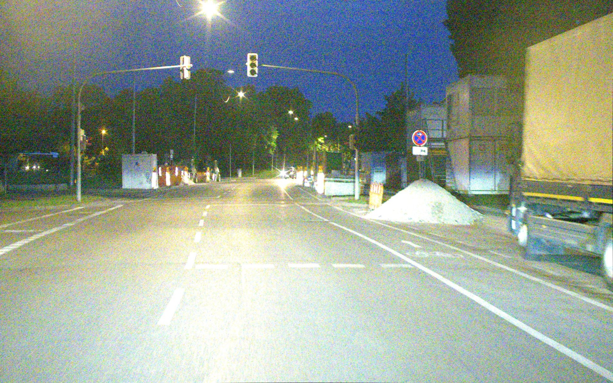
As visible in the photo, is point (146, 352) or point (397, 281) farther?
point (397, 281)

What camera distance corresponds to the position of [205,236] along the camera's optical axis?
24025mm

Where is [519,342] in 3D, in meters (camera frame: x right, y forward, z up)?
(1.90, 9.69, -1.37)

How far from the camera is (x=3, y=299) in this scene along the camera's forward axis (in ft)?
42.5

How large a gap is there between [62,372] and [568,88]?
10583 mm

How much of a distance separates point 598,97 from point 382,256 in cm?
512

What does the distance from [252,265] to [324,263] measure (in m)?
1.16

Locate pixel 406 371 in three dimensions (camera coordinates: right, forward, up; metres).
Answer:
(0.77, 8.30, -1.39)

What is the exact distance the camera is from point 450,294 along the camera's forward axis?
13.4 m

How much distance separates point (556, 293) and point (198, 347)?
6112 mm

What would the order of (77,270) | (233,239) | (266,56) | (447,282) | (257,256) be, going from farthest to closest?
(266,56) → (233,239) → (257,256) → (77,270) → (447,282)

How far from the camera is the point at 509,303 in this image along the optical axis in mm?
12677

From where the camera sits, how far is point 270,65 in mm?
49372

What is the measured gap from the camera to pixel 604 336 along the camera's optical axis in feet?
33.9

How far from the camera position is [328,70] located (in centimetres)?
4949

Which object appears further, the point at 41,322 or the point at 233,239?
the point at 233,239

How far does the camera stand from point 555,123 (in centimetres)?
1727

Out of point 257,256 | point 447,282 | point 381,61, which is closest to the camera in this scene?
point 447,282

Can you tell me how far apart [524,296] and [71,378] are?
710 cm

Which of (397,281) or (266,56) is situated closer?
(397,281)

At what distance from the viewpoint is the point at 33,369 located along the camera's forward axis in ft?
27.7

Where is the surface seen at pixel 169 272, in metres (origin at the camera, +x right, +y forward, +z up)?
(-1.99, 16.09, -1.24)

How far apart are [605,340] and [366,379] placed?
307 centimetres
